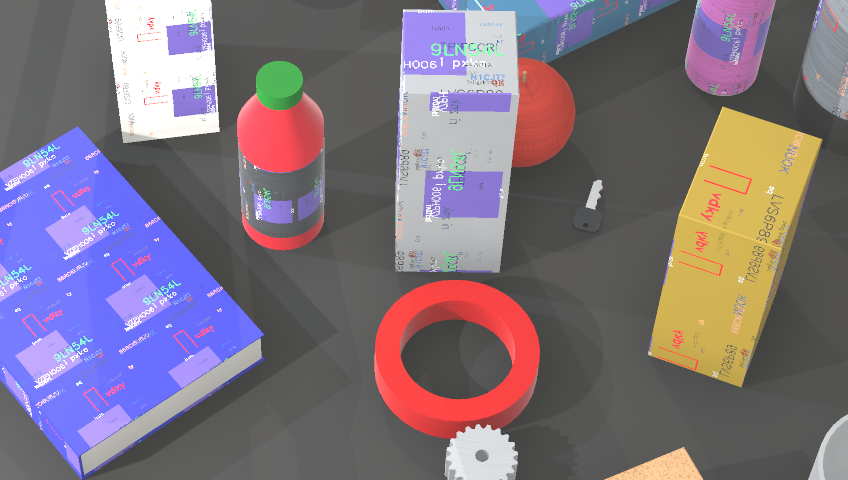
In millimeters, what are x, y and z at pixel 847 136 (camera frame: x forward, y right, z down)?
(1639, 298, -73)

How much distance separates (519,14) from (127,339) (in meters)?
0.372

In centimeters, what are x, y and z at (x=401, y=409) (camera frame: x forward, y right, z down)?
(151.4, -1.5, 11.0)

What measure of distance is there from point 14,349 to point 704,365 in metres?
0.453

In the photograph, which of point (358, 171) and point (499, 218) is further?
point (358, 171)

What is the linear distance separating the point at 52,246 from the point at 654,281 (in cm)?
40.8

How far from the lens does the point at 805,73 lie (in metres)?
1.638

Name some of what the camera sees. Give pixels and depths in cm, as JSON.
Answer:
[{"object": "box", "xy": [455, 139], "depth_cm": 146.3}]

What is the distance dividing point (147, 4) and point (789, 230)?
44.1 centimetres

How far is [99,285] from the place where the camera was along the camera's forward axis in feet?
5.042

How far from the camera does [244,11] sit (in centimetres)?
171.2

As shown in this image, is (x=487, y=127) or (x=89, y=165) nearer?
(x=487, y=127)

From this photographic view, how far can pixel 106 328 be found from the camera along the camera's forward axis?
4.982ft

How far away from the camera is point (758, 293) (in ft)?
4.772

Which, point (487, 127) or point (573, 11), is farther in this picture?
point (573, 11)

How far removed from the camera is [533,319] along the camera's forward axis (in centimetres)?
157.2

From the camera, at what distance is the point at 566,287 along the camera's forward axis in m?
1.587

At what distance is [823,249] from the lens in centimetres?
161.2
